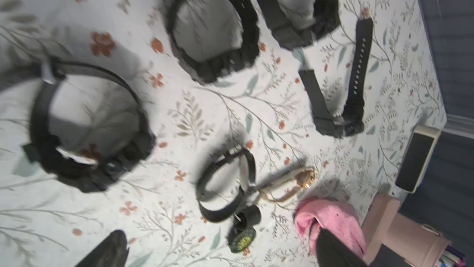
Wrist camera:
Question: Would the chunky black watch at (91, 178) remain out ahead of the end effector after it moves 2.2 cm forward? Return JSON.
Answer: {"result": true}

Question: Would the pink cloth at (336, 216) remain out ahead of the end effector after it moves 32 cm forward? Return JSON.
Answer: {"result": false}

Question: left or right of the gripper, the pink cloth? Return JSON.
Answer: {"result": "right"}

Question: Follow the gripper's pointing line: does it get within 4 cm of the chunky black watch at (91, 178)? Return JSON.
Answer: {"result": false}

